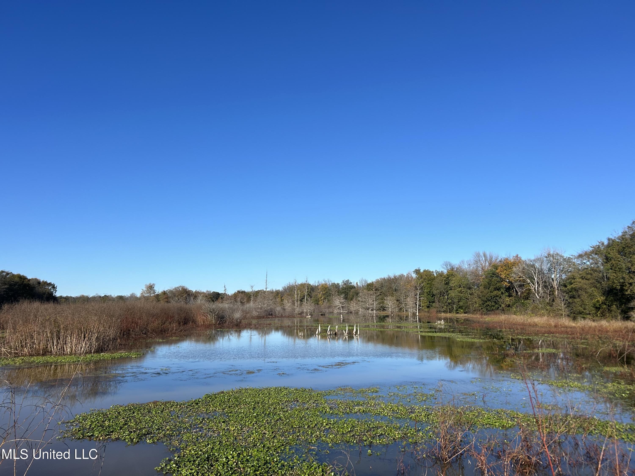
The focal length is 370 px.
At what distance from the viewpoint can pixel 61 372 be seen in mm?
16250

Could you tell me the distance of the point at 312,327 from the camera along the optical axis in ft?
153

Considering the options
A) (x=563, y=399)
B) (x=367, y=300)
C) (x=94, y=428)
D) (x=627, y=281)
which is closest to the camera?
(x=94, y=428)

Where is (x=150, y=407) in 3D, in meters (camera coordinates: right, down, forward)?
(-5.01, 5.08, 11.05)

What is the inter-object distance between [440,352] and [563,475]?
18241mm

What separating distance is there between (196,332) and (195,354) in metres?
15.6

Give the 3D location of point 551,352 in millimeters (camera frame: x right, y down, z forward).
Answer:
(14637, 7196, 23094)

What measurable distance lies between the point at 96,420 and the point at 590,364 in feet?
72.4

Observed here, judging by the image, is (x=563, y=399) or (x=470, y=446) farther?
(x=563, y=399)

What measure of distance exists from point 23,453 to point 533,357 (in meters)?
23.3

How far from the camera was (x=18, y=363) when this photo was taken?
1797cm

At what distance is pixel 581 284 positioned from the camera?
37156mm

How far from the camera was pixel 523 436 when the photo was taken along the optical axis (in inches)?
291

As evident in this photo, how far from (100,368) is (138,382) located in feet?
12.8

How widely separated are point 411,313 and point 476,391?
61.0 metres

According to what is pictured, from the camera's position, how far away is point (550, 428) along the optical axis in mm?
7879

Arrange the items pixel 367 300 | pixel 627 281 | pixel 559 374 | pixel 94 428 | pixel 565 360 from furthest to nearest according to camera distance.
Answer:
pixel 367 300 → pixel 627 281 → pixel 565 360 → pixel 559 374 → pixel 94 428

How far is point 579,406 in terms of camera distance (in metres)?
10.4

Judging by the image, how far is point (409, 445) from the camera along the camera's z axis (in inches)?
335

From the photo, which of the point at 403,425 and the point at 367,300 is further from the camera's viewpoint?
the point at 367,300

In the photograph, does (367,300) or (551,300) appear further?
(367,300)

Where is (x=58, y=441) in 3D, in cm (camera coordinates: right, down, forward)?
(-597, 471, 852)

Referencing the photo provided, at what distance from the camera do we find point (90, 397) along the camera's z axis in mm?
12508
